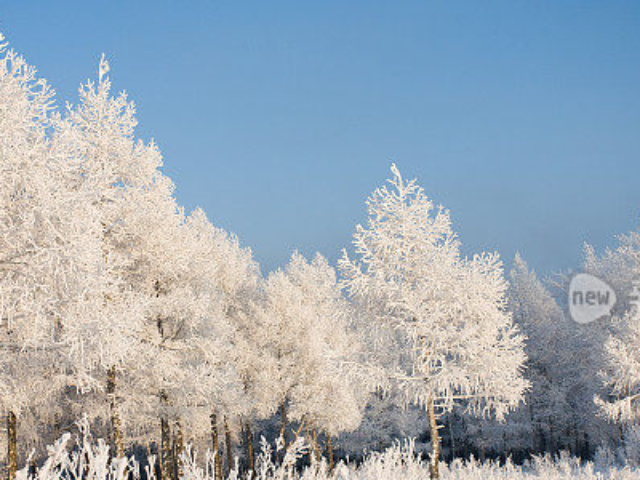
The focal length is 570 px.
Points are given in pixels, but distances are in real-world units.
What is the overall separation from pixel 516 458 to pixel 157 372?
3188 cm

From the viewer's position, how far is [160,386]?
53.3ft

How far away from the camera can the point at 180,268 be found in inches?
635

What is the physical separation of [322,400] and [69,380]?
13467mm

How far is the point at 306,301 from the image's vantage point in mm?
27032

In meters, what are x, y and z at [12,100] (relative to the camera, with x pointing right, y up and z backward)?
(-5.94, 2.64, -10.99)

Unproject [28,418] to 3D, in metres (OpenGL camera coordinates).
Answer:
(-10.56, -6.46, -19.50)

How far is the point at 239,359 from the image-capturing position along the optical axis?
2307cm

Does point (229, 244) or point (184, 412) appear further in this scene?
point (229, 244)

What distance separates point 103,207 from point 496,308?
10748 millimetres

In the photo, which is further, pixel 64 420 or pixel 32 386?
pixel 64 420

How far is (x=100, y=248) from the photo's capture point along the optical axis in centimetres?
1177

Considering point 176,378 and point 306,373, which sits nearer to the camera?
point 176,378

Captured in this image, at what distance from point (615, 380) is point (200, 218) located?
18.7 metres

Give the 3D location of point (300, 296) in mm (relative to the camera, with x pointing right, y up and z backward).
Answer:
(-979, -2664, -25777)

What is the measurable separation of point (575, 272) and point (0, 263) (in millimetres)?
37786

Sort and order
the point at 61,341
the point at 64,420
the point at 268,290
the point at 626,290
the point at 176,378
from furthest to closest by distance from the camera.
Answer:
the point at 626,290
the point at 268,290
the point at 64,420
the point at 176,378
the point at 61,341

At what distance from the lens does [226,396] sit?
757 inches

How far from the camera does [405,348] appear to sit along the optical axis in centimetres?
1563

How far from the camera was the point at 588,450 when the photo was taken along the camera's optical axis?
38648mm

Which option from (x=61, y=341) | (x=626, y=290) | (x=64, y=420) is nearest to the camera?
(x=61, y=341)

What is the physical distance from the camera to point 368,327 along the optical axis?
1635cm

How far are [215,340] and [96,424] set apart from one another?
270 inches
